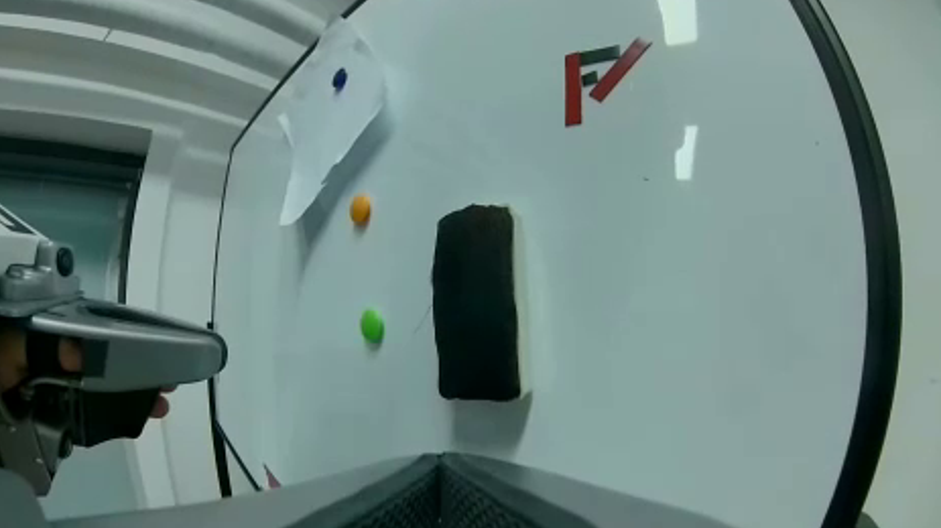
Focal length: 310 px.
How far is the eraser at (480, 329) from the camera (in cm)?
17.6
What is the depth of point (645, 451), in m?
0.132
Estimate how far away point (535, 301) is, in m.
0.180
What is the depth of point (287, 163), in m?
0.468
